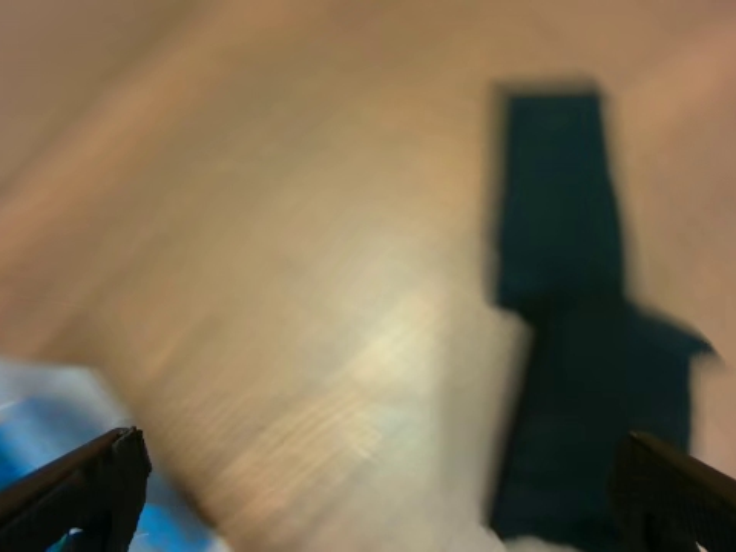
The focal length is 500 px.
Q: Is point (537,298) more than 8 in from where the picture was taken?
A: Yes.
Q: Estimate how far from the lens point (124,42) is. A rough figure will do.
A: Approx. 19 in.
Q: please estimate depth for point (356,124)
A rough figure will do.
A: Approx. 19 in.
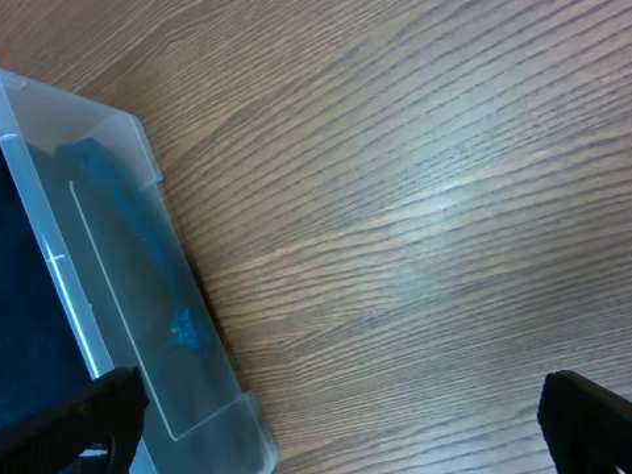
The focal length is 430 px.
Q: Is point (320,66) more than 20 in from where the picture was taken?
A: No.
Q: Estimate how far from the lens point (536,36) is. A rough figure will do.
A: Approx. 10 in.
Q: please estimate depth for point (424,406)
A rough figure will do.
A: Approx. 13 in.
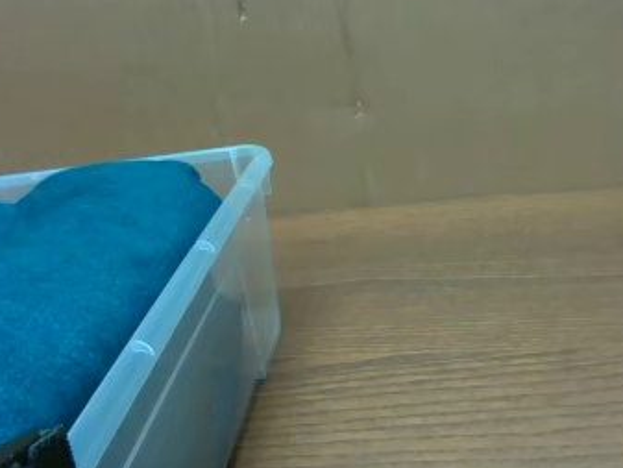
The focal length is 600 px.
Q: Is point (183,73) more than 20 in from where the picture was taken?
A: Yes.
Q: Estimate how far from the lens point (50,420) is. A rough figure will do.
A: Approx. 9 in.
Q: please estimate depth for point (427,346)
A rough figure will do.
A: Approx. 16 in.
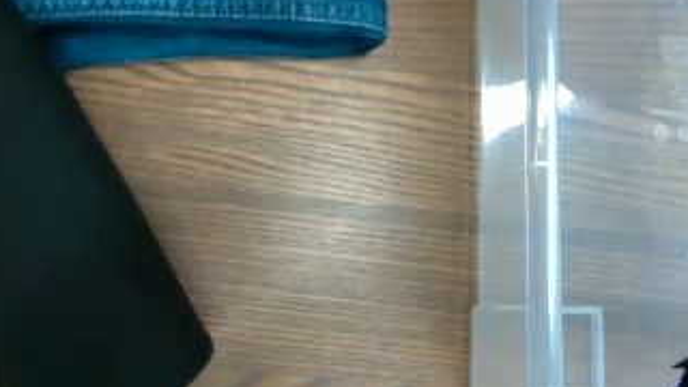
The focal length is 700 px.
Q: Is point (289,276) more than 30 in from where the picture was taken?
A: No.
Q: Estimate how far from the lens point (142,117) is. A rough figure will do.
A: Approx. 14 in.
Q: please estimate depth for point (633,155)
A rough figure will do.
A: Approx. 15 in.
